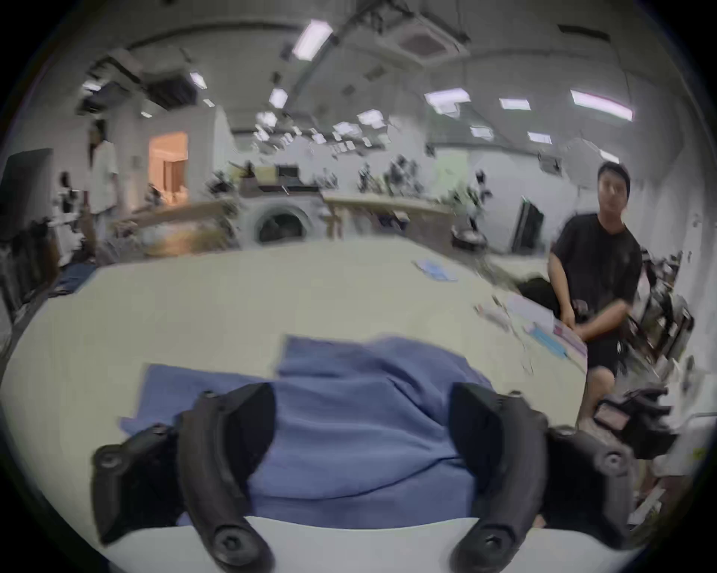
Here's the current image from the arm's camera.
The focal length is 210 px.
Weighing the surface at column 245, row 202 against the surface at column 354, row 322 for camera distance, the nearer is the surface at column 354, row 322.
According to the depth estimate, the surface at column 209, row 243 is 1282mm from the camera.
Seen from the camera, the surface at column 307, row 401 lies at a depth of 271mm.
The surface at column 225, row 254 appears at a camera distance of 774mm.
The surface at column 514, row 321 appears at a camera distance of 532mm.
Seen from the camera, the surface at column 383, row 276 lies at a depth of 711mm.
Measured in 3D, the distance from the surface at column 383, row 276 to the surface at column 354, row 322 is 280mm.
